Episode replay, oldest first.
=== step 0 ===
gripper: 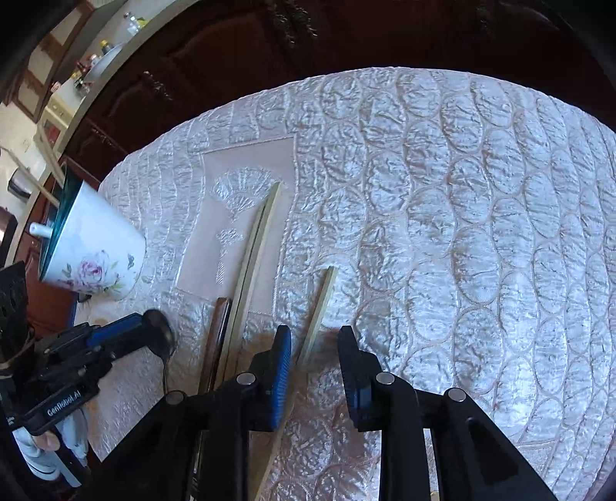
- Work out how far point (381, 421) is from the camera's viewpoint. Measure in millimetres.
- 66 mm.
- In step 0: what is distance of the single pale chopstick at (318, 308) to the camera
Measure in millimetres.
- 133 mm.
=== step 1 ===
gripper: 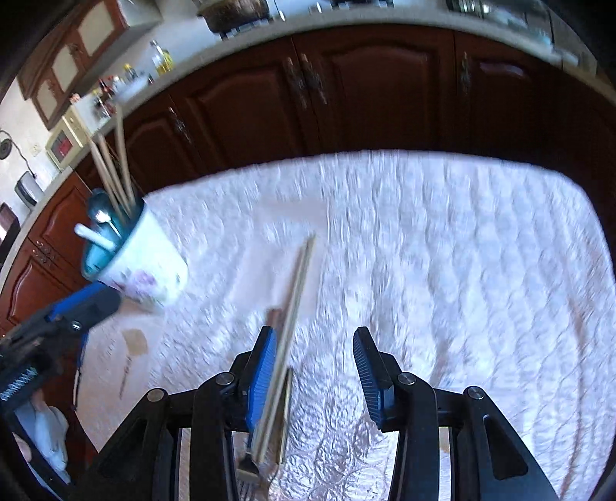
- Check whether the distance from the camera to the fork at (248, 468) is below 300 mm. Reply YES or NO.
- YES.
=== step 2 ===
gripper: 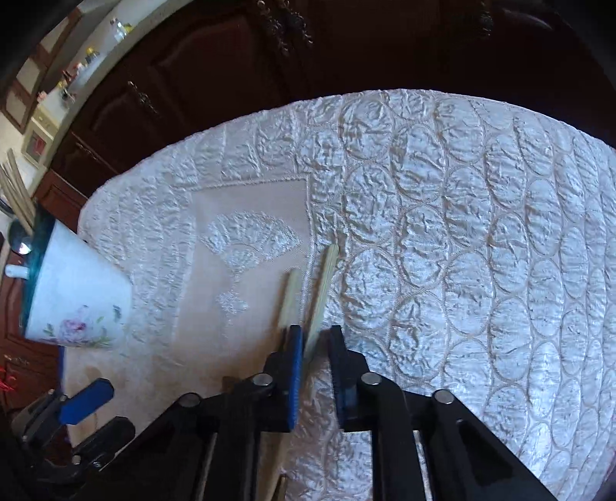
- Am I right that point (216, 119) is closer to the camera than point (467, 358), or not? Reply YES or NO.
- NO.
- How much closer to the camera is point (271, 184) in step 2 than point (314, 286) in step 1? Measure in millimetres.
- 85 mm.
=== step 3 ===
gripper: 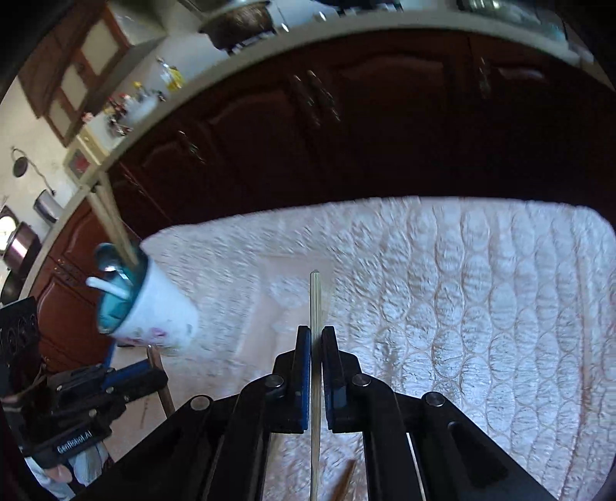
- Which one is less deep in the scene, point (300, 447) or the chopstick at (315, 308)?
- The chopstick at (315, 308).
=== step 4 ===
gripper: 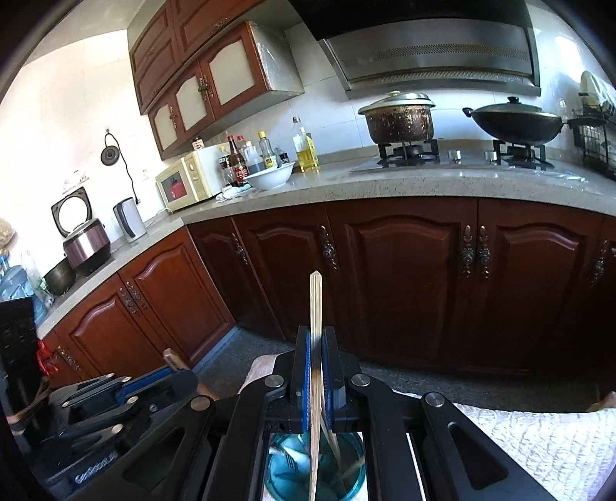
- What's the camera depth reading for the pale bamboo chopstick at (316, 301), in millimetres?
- 126 mm.
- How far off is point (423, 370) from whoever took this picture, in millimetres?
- 796 mm.
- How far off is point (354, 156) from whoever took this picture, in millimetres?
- 997 mm.
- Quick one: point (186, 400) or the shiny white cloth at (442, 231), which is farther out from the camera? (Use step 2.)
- The shiny white cloth at (442, 231).
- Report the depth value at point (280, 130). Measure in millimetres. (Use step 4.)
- 1094 mm.
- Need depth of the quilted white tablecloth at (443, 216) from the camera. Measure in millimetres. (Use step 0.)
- 122 mm.
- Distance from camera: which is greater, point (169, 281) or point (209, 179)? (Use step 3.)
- Point (209, 179).
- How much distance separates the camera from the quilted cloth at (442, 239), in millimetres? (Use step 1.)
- 205 mm.
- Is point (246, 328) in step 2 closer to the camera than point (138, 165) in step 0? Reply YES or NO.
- YES.
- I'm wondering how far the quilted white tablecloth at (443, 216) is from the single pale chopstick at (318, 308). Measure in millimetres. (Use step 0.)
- 92 mm.
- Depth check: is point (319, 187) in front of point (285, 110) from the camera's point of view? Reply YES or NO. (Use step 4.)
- YES.
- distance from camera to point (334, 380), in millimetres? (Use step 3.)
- 83 mm.
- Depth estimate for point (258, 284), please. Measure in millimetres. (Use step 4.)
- 987 mm.
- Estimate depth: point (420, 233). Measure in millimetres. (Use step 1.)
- 214 mm.
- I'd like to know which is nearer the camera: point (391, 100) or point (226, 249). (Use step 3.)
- Point (226, 249).
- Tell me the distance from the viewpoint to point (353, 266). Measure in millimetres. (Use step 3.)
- 235 mm.
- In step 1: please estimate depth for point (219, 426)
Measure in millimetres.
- 55 mm.
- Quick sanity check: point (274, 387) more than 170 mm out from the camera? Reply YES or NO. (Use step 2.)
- NO.
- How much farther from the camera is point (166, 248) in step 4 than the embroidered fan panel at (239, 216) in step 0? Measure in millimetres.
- 789 mm.
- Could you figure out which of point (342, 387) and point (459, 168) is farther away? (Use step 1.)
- Point (459, 168).
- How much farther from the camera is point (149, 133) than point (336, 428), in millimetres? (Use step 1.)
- 412 mm.
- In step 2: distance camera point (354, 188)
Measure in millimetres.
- 123 mm.
